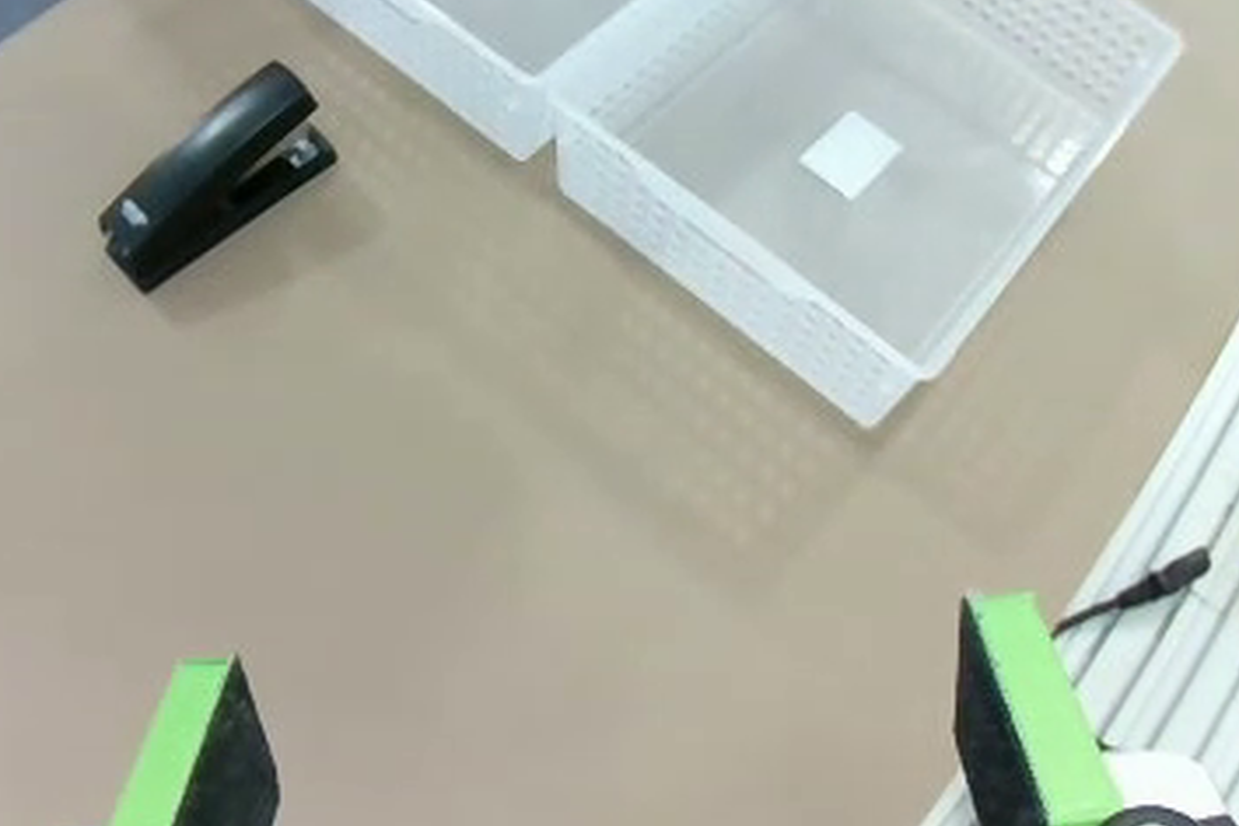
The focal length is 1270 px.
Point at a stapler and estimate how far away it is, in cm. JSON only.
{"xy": [218, 173], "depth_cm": 56.2}
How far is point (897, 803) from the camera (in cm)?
47.8
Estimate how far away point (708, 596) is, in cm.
52.1
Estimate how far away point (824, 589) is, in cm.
52.5
